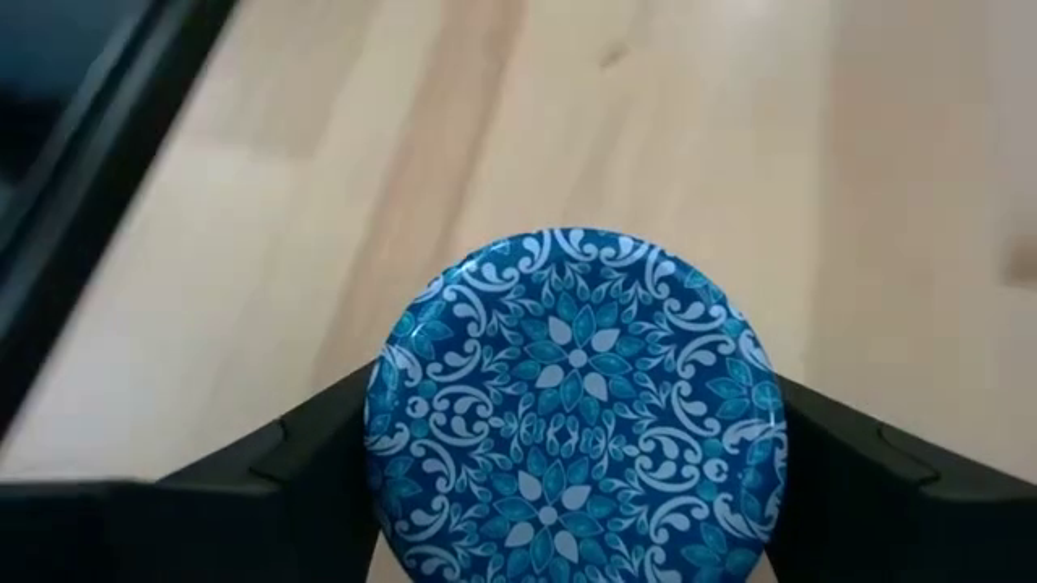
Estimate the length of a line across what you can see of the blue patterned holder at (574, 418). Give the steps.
Physical size ≈ 6.0 cm
Edge pixels: (367, 405), (781, 405)
Size in pixels = 781 - 367 = 414 px
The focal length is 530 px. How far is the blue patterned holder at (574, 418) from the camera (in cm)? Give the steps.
Depth = focal length * physical size / size in pixels = 530 * 6.0 / 414 = 7.7 cm
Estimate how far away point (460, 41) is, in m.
0.17
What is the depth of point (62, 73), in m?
0.16
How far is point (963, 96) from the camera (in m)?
0.15
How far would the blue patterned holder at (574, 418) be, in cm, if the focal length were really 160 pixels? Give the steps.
Depth = focal length * physical size / size in pixels = 160 * 6.0 / 414 = 2.3 cm
